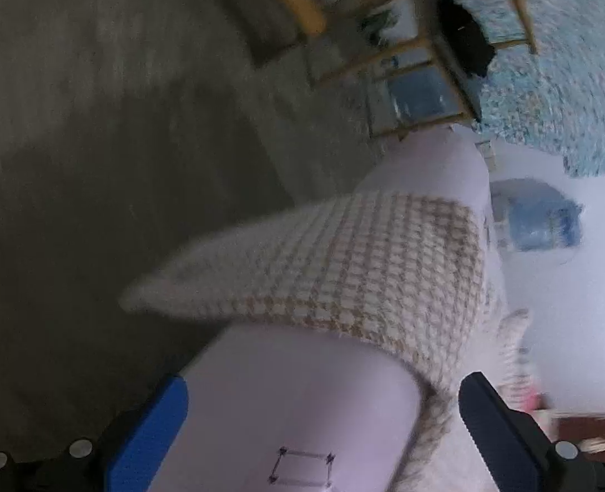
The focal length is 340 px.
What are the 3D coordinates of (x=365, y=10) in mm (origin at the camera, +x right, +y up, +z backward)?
(204, 831, -977)

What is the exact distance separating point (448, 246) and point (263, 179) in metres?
0.597

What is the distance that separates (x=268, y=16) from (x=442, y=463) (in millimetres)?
950

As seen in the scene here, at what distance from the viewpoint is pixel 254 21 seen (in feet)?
2.474

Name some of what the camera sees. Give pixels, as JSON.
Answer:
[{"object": "coat sleeve", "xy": [348, 267]}]

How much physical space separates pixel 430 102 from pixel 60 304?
149.6 centimetres

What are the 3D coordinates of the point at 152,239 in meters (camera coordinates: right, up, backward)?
(-0.267, 0.018, -0.573)

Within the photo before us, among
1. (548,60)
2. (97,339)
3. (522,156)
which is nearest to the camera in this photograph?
(97,339)

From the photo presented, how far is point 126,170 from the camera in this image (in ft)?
1.793

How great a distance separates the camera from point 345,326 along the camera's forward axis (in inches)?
7.72

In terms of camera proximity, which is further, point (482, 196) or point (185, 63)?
point (185, 63)

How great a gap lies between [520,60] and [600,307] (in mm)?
1480

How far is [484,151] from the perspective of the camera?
1.512 m

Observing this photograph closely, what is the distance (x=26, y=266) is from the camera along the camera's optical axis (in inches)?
15.62

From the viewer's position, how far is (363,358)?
0.613 feet

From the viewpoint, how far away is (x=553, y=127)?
47.74 inches

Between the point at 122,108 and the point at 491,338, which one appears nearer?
the point at 491,338

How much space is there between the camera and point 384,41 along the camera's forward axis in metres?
1.376
